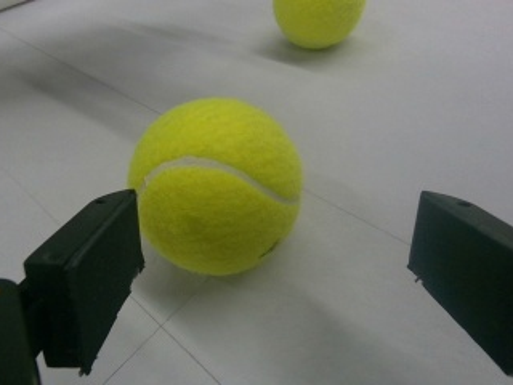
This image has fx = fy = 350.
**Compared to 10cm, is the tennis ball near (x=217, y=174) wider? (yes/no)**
No.

